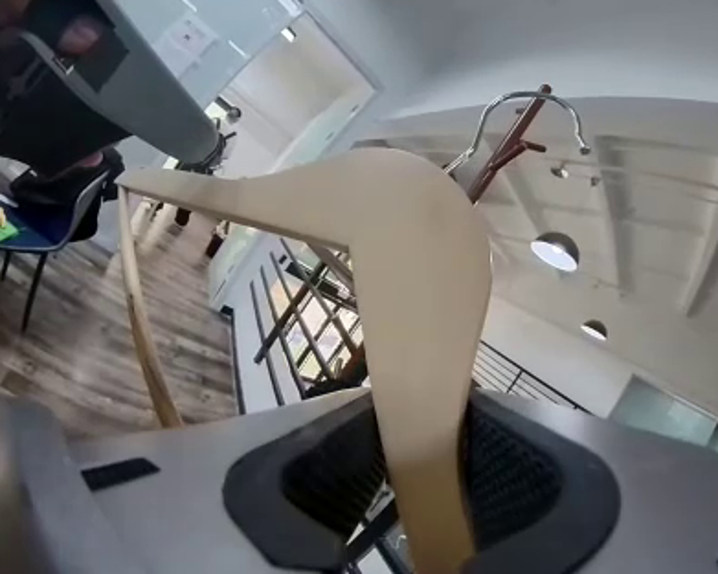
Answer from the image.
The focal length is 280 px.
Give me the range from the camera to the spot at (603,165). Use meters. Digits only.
1.98
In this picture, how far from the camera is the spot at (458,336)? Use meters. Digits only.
0.08
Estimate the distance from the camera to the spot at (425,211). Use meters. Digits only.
0.09
